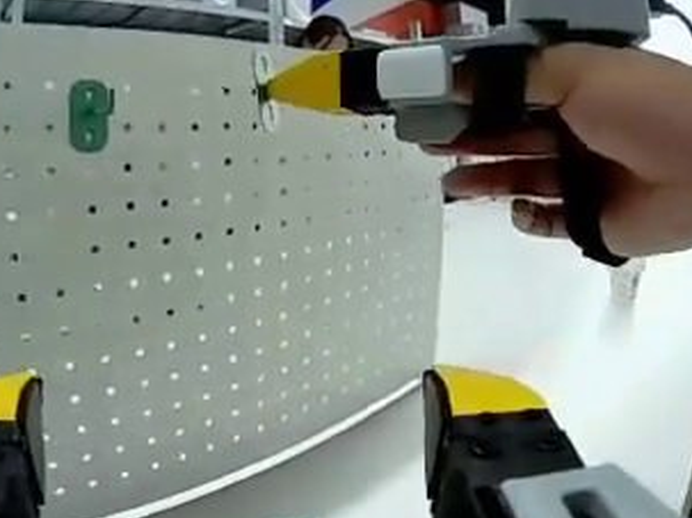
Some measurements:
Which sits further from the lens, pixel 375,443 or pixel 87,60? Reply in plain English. It would be pixel 375,443.
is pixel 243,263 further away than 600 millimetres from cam No
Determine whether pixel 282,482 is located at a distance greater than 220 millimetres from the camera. Yes
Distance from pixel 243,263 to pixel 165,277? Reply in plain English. That's roughly 64 millimetres.
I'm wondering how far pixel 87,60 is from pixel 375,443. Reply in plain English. ~422 millimetres
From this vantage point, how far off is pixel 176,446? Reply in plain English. I'd estimate 346 millimetres.
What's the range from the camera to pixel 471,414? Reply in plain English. It's about 98 millimetres away.
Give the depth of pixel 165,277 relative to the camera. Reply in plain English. 316 millimetres from the camera.
